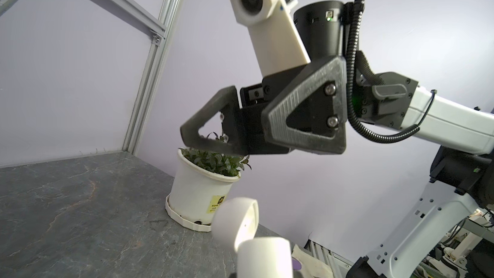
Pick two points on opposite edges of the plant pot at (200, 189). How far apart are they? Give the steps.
True span ~ 14.1 cm
Opposite edges: (183, 226), (206, 170)
Span in pixels = sqrt((206 - 183)**2 + (226 - 170)**2) = 61 px
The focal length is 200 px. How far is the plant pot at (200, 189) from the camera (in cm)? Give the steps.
Depth = focal length * true span / span in pixels = 200 * 14.1 / 61 = 46.2 cm
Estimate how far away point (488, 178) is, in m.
0.31
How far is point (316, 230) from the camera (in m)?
0.73
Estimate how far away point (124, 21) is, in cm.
53.4
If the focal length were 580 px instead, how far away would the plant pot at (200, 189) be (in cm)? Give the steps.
Depth = focal length * true span / span in pixels = 580 * 14.1 / 61 = 134.1 cm
